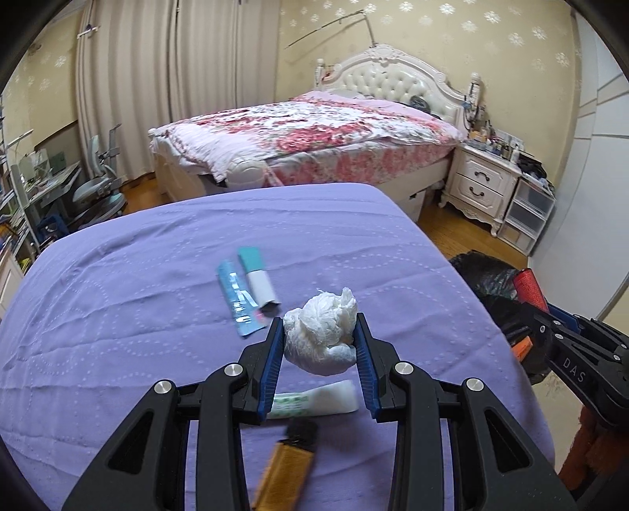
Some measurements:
Depth estimate for the bin at (488, 271), please. (in cm) Answer: Maybe 40.1cm.
What's the 3D distance the white tissue wad at (320, 334) to the bin at (488, 271) in cm? Answer: ~46.0cm
Could you figure out which of pixel (418, 217) and the white tissue wad at (320, 334) is farther away? Answer: Farther: pixel (418, 217)
Guess how far pixel (461, 187) is from the lens. (in cm) Answer: 152.0cm or so.
How far is the purple bed at (118, 315) from where the picture was taken in cm? Answer: About 18.5cm.
Which has the larger depth value, pixel (150, 308) or pixel (463, 133)? Answer: Pixel (463, 133) is the more distant one.
How far apart are the purple bed at (118, 315) and pixel (221, 341) in real space, point to point in cm? Answer: Somewhere around 13.0cm.
Pixel (461, 187) from pixel (218, 146), distance in cm? Answer: approx 167.0cm
